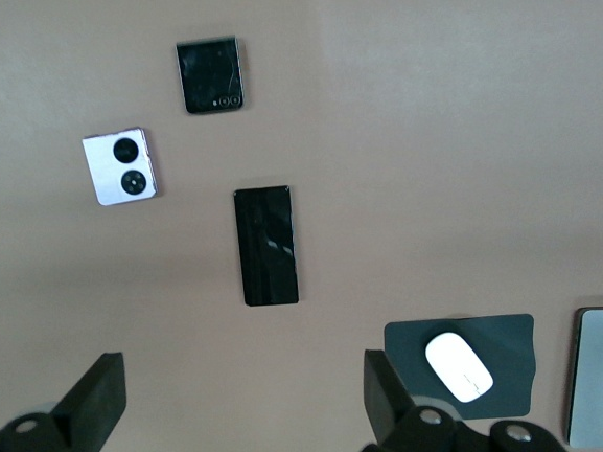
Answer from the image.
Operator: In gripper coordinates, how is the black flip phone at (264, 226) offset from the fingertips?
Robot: Right: 0.1 cm, then up: 0.3 cm, then forward: 36.1 cm.
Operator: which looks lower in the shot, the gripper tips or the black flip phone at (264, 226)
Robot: The gripper tips.
